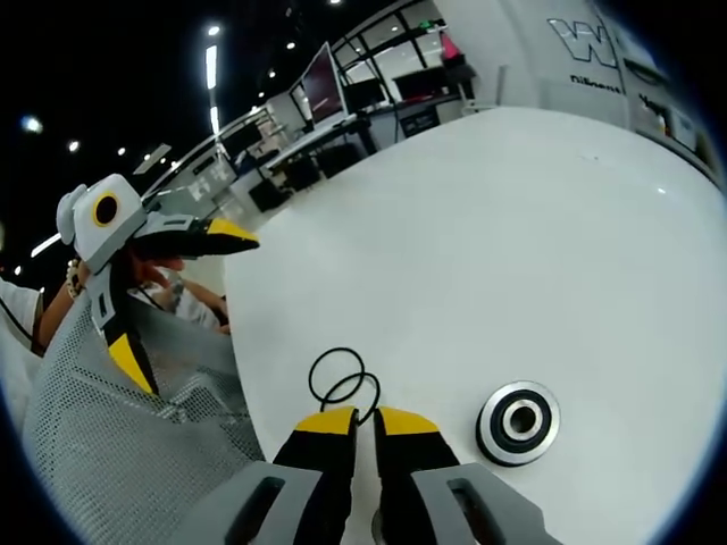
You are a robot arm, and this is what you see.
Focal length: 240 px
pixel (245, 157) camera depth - 283.1 centimeters
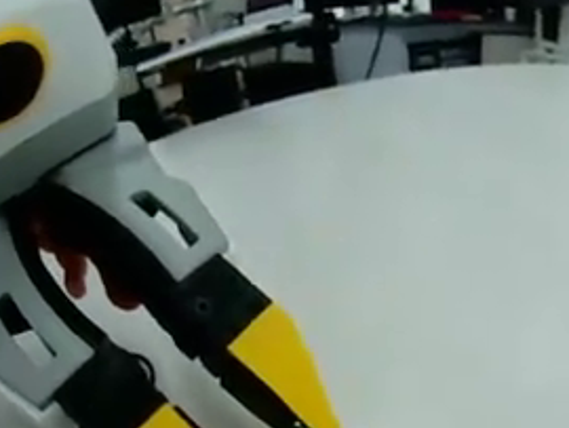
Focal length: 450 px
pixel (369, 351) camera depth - 17.4 centimeters
